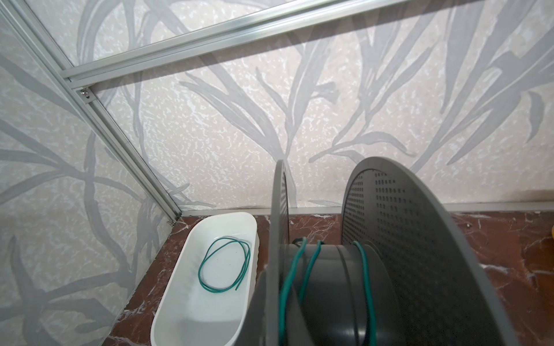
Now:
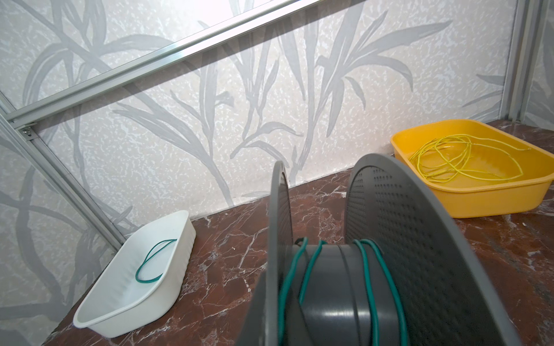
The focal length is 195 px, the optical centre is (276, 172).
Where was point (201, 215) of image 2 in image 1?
[259, 209]
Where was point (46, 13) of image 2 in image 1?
out of view
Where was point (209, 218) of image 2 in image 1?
[269, 218]
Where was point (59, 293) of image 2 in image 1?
[125, 261]
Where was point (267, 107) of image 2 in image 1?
[381, 113]
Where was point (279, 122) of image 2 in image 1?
[389, 134]
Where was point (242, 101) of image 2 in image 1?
[350, 98]
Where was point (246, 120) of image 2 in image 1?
[345, 124]
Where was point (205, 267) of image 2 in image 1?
hidden
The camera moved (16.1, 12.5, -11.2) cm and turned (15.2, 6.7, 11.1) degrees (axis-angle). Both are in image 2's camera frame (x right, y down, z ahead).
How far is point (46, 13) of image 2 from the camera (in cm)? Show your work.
Match in image 1: out of view, so can't triangulate
Depth ≈ 40.9 cm
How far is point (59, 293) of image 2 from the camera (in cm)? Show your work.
Match in image 1: (125, 261)
Lens distortion: small, but non-square pixels can throw off triangulation
Depth ≈ 48.0 cm
